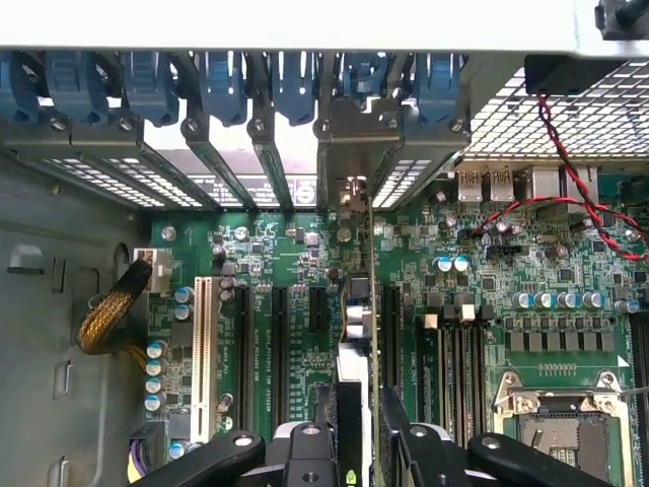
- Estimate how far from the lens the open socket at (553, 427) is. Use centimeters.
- 21.9 centimeters.
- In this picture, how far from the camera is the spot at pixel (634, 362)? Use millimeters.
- 225 millimeters.
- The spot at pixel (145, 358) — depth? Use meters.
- 0.221 meters.
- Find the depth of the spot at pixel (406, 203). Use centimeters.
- 21.0 centimeters.
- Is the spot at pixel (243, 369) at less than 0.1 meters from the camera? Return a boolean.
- False
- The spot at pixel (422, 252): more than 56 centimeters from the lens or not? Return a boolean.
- False
